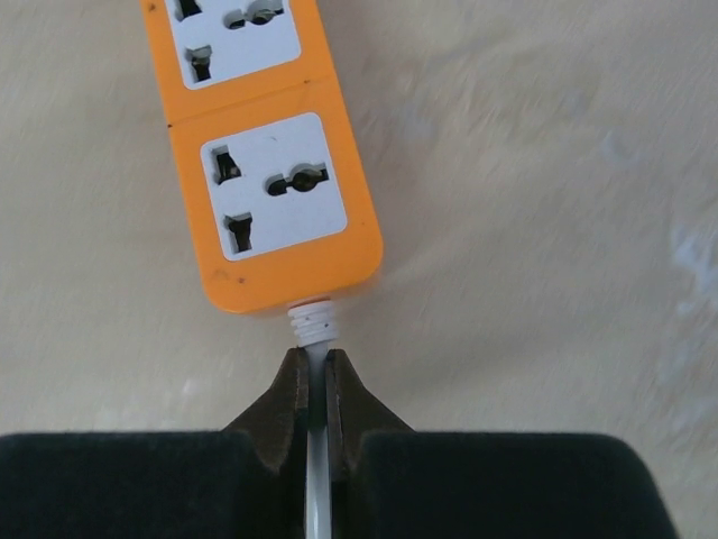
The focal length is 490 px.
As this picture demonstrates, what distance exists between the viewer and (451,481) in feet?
0.106

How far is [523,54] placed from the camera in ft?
0.560

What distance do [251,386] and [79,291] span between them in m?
0.072

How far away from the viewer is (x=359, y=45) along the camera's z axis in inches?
6.71

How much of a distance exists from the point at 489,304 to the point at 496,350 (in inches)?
0.63

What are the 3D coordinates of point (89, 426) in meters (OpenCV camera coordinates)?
(-0.098, 0.057, 0.169)

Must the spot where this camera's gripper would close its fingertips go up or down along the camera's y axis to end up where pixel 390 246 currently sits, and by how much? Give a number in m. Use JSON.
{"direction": "up", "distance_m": 0.036}

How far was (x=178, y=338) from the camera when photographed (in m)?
0.170

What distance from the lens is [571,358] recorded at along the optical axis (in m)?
0.170

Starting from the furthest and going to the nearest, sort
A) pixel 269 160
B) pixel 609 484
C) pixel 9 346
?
pixel 9 346 → pixel 269 160 → pixel 609 484

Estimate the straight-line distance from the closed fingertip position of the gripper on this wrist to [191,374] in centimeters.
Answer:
5.3

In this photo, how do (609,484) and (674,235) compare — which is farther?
(674,235)

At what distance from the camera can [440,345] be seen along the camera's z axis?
0.170 metres

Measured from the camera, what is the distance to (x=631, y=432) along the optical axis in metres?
0.170

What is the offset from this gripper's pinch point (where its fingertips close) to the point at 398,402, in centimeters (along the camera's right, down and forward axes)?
(2.6, 1.8, 2.3)

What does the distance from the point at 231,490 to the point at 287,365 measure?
0.312 feet

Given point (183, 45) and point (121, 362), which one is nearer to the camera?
point (183, 45)

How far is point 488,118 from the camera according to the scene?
171 millimetres

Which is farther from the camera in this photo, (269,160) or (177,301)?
(177,301)

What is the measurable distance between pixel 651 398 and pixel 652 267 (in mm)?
44

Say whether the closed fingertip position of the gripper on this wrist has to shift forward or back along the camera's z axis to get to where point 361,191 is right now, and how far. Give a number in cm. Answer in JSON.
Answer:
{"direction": "back", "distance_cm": 2.9}

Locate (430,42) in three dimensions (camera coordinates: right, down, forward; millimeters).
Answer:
(24, -78, 171)

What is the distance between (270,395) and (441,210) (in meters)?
0.095

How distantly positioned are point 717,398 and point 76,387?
0.223m

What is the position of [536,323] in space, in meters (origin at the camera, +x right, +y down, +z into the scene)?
(0.060, 0.019, 0.170)

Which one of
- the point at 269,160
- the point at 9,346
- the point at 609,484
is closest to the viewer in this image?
the point at 609,484

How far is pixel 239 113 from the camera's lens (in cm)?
12.0
